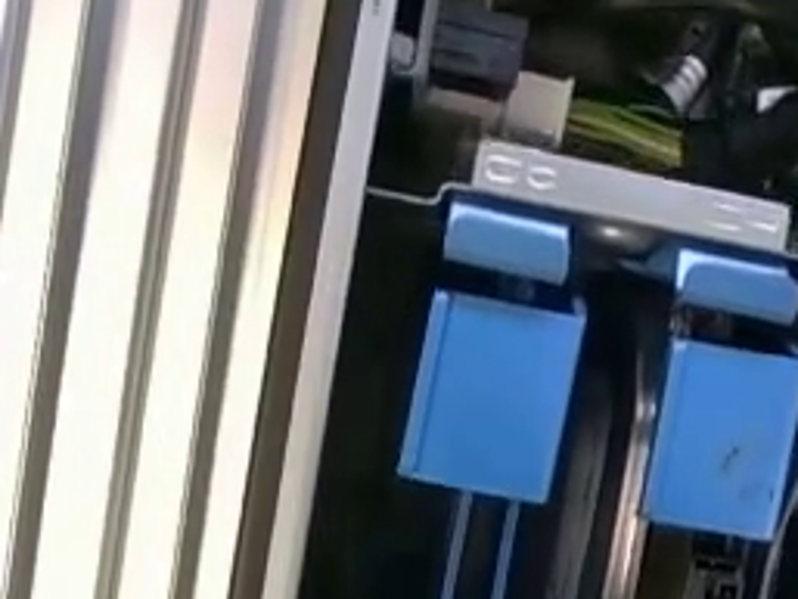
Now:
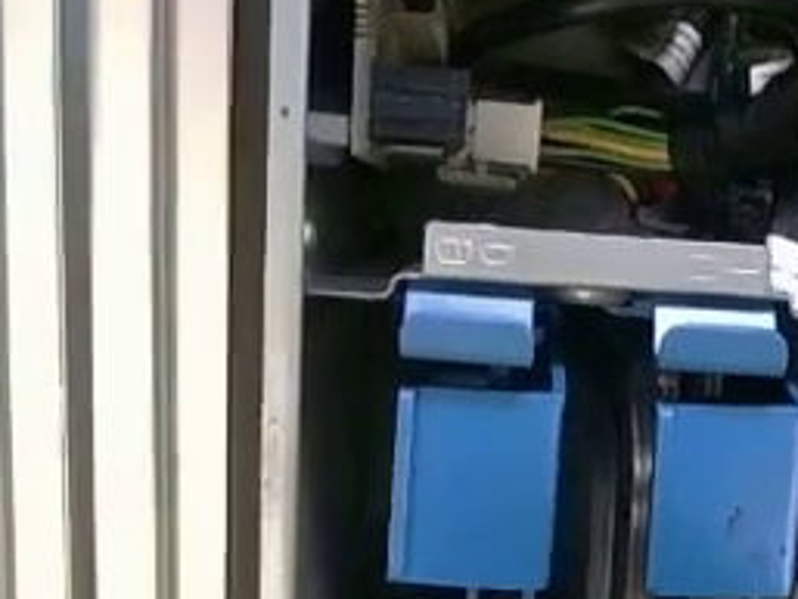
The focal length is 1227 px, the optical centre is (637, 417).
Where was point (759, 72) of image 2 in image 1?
[767, 95]
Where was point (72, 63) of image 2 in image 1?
[100, 16]
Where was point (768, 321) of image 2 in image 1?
[782, 274]
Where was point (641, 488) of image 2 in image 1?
[641, 429]
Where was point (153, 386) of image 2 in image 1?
[131, 339]
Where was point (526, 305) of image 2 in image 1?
[561, 230]
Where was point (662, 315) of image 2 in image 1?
[686, 256]
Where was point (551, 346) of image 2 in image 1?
[574, 279]
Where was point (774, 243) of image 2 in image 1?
hidden
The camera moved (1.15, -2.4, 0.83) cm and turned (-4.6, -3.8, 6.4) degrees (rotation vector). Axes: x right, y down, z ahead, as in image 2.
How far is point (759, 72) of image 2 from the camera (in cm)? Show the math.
Same point in image 1: (767, 95)
Lens distortion: small
Without the rotation = (767, 95) rotated by (4.6, 3.8, -6.4) degrees = (811, -34)
Parallax in y = -34 - 72 = -106 px
Pixels from centre = -34 - 417 = -451 px
Depth = (focal length * move down - pixels from centre * move ahead) / parallax = (1227 * (-2.4) - (-451) * 0.83) / (-106) = (-2944.8 - (-374.33)) / (-106) = -2570.47 / (-106) = 24.2 cm
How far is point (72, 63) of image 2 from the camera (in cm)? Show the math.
Same point in image 1: (100, 16)
Lens distortion: small
Without the rotation = (100, 16) rotated by (4.6, 3.8, -6.4) degrees = (135, -24)
Parallax in y = -24 - 63 = -87 px
Pixels from centre = -24 - 417 = -441 px
Depth = (focal length * move down - pixels from centre * move ahead) / parallax = (1227 * (-2.4) - (-441) * 0.83) / (-87) = (-2944.8 - (-366.03)) / (-87) = -2578.77 / (-87) = 29.6 cm
